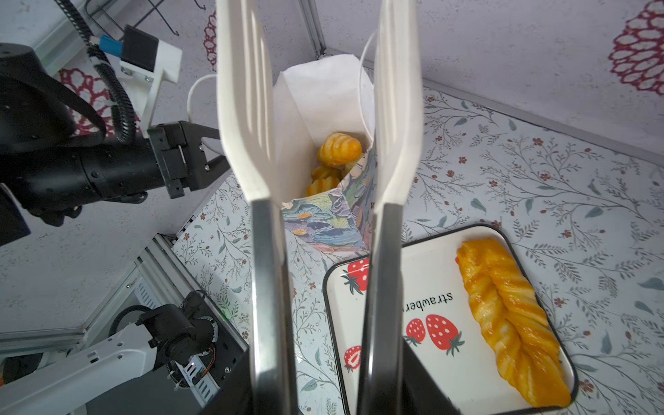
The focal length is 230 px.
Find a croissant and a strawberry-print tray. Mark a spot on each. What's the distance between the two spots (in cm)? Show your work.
Croissant: pixel (508, 313), depth ≈ 37.0 cm
Strawberry-print tray: pixel (441, 327), depth ≈ 40.6 cm
Difference across the image ≈ 9.8 cm
Depth difference = 40.6 − 37.0 = 3.6 cm
Total distance = √(difference across the image² + depth difference²) = √(9.8² + 3.6²) = 10.4 cm
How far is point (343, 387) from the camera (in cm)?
40.2
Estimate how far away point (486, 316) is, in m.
0.371
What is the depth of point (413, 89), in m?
0.062
